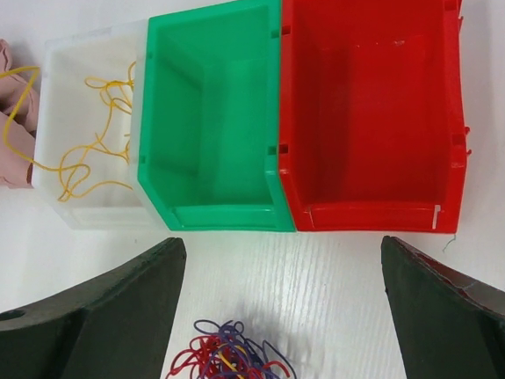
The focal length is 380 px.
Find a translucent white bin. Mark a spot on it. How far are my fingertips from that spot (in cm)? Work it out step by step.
Where the fingertips would meet: pixel (280, 243), depth: about 15.0 cm
Translucent white bin: pixel (98, 54), depth: about 35.7 cm
Forward = object depth - fingertip depth = 35.7 - 15.0 = 20.7 cm
Right of the fingertips: about -17.4 cm
Down from the fingertips: about -15.6 cm
Distance = sqrt(forward^2 + right^2 + down^2) = sqrt(20.7^2 + (-17.4)^2 + (-15.6)^2) = 31.2 cm
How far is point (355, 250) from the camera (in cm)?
32.1
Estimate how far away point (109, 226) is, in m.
0.374
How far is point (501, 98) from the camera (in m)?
0.297
